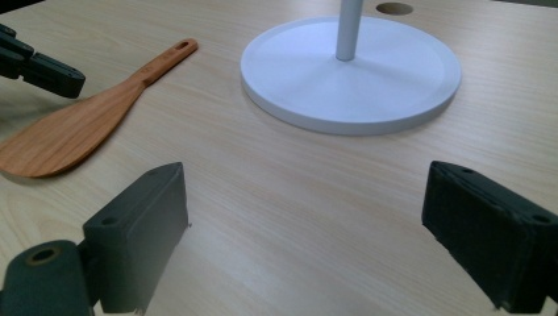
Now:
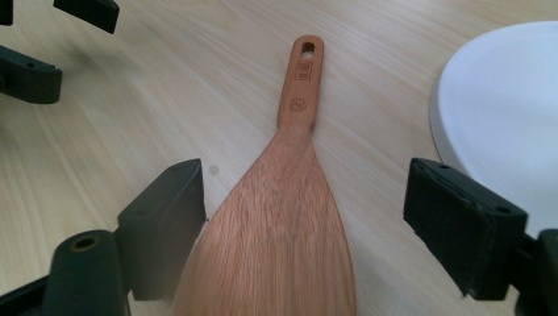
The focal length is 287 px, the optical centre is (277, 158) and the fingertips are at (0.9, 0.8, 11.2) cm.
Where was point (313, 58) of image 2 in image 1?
[181, 50]
